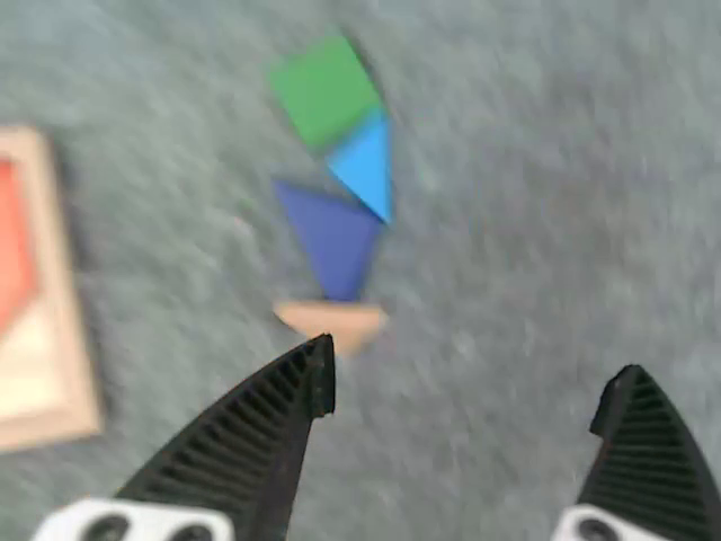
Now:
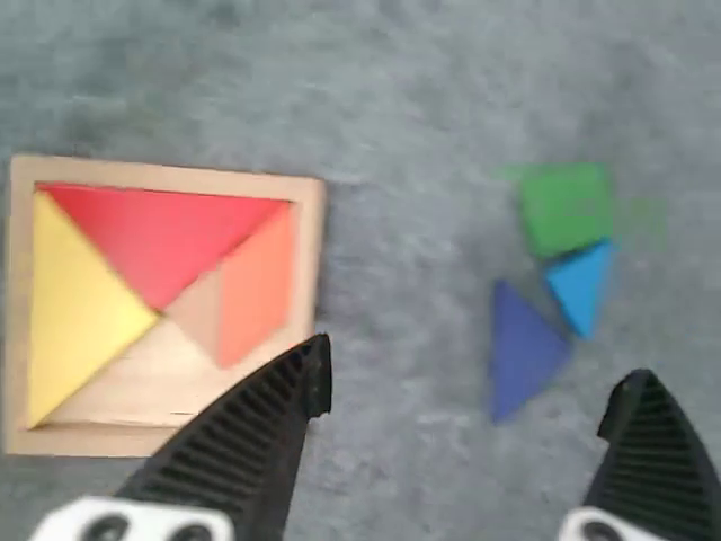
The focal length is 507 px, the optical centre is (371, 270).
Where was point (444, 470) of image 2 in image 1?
hidden
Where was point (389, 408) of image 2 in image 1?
[200, 348]
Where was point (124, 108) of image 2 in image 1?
out of view
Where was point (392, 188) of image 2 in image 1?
[130, 114]
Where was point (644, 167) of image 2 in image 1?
[391, 33]
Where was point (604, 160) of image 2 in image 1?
[347, 36]
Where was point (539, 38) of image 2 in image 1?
out of view
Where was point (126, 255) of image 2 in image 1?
out of view
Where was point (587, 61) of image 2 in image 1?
out of view
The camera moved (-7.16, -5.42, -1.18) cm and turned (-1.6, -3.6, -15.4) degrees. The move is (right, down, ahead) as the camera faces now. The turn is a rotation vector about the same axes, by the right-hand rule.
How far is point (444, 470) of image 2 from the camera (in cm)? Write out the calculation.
Match in image 1: hidden, so can't triangulate
Depth by eye ~ 23.6 cm
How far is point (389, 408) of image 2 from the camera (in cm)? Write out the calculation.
Match in image 1: (200, 348)
Lens distortion: small
Corrected for the turn = (200, 348) rotated by (1.6, 3.6, 15.4) degrees = (223, 289)
Disparity in x = 223 - 389 = -166 px
Pixels from centre = 223 - 371 = -148 px
Depth = (focal length * move right - pixels from centre * move ahead) / disparity = (507 * (-7.16) - (-148) * (-1.18)) / (-166) = (-3630.12 - 174.64) / (-166) = -3804.76 / (-166) = 22.9 cm
